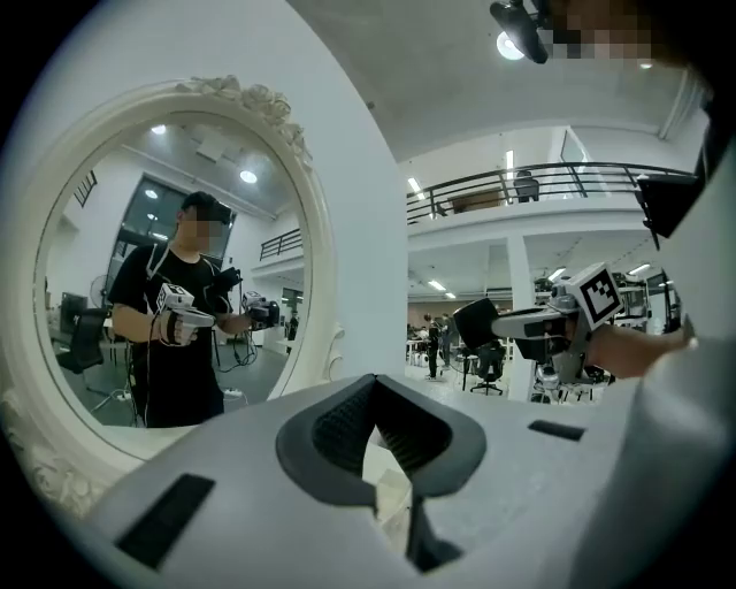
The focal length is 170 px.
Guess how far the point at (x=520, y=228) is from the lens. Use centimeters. About 171.8 cm.
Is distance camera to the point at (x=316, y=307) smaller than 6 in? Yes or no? No.
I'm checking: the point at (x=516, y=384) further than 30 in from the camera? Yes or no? Yes.
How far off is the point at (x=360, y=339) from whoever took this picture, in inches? Looks like 19.3 in.
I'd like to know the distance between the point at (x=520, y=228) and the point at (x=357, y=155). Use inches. Just about 91.4 in.
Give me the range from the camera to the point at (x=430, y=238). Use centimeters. It's roughly 250.4 cm from the lens.
